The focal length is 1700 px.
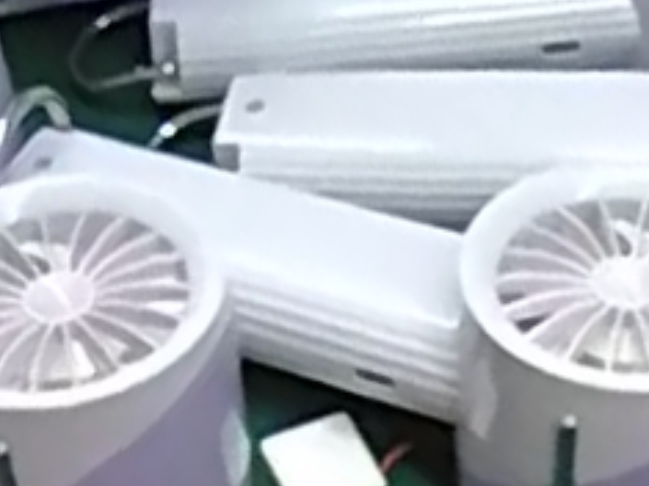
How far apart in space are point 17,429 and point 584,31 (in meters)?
0.183

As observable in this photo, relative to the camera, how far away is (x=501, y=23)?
1.339ft

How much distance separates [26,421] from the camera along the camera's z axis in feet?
0.966

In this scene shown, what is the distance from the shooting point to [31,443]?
0.296m

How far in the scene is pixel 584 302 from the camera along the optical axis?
1.054 feet

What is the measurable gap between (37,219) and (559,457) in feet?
0.357

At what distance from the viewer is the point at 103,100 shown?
1.409ft

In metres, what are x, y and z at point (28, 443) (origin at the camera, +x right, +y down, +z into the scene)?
(-0.052, 0.035, 0.297)

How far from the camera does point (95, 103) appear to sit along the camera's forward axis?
0.428 m

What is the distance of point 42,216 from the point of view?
32.8 centimetres

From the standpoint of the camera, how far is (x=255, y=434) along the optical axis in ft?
1.168

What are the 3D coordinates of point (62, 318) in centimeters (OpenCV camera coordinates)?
(-4.8, 1.4, 31.1)

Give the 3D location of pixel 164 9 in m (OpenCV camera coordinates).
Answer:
(-0.040, -0.058, 0.419)

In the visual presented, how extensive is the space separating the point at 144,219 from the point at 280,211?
0.227 ft

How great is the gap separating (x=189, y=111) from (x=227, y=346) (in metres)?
0.111

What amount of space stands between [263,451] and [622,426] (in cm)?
8.1

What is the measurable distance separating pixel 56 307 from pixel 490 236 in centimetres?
8.5

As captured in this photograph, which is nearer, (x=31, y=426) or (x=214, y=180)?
(x=31, y=426)

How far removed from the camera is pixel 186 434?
0.327 meters
